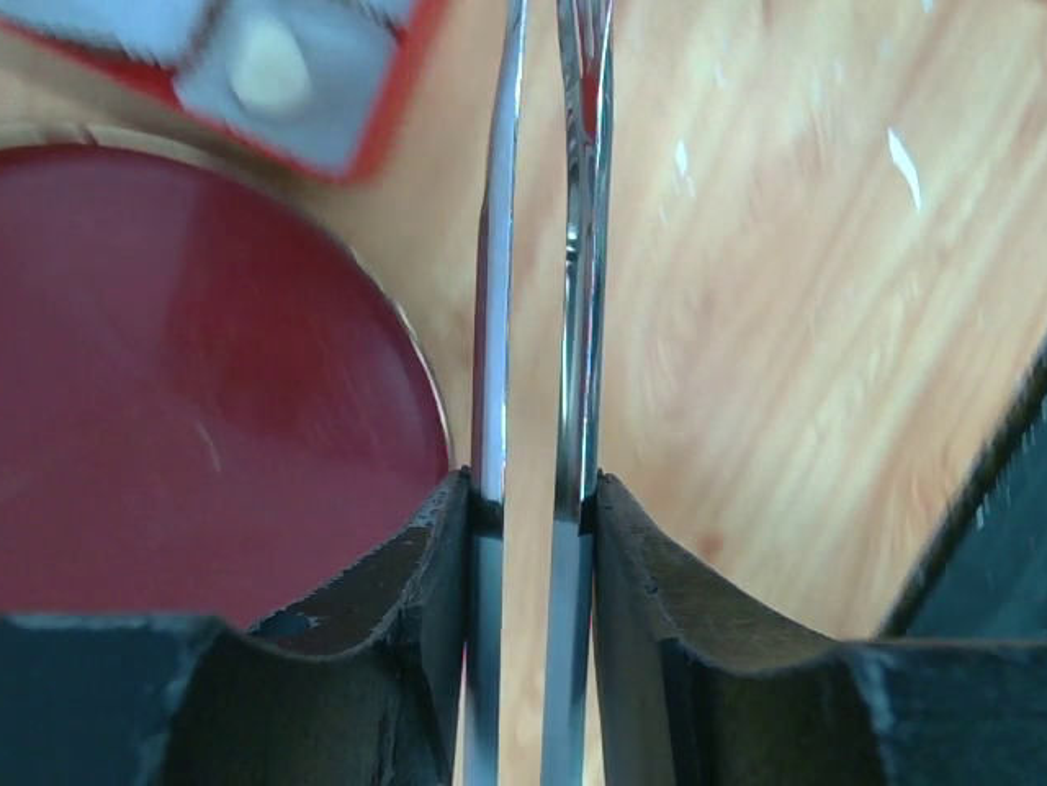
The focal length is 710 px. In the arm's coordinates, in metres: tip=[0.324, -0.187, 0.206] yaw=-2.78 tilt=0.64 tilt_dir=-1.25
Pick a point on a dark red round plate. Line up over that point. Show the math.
Dark red round plate: at (138, 418)
Going straight down, the gripper lands at: (521, 333)
Error right in the picture: about -0.182 m
Error up in the picture: about -0.040 m
Picture right, in the arm's axes = (cos(yaw), sin(yaw)) = (cos(-2.78), sin(-2.78)) = (-0.935, -0.354)
Picture up, in the arm's axes = (-sin(yaw), cos(yaw)) = (0.354, -0.935)
Move = error right * picture right + error up * picture up = -0.182 * (-0.935, -0.354) + (-0.040) * (0.354, -0.935) = (0.156, 0.102) m
Goal = tip + move = (0.324, -0.187) + (0.156, 0.102) = (0.480, -0.085) m
Length of the move = sqrt(0.156^2 + 0.102^2) = 0.186 m
Lined up to begin with (within 0.02 m)? 0.186 >= 0.02, so no
